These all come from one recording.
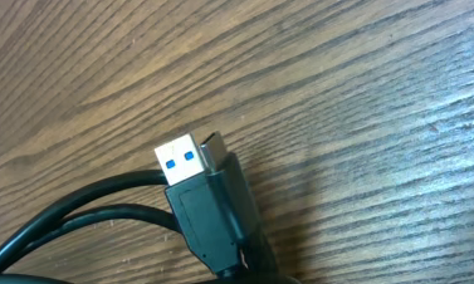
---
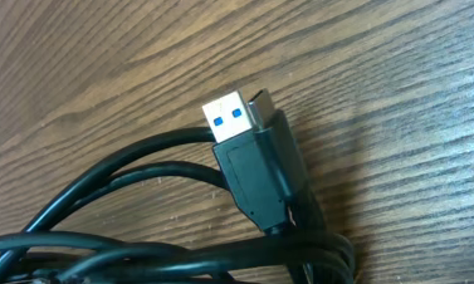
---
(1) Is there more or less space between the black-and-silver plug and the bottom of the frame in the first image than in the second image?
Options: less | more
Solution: less
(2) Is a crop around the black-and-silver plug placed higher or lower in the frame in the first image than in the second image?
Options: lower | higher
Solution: lower
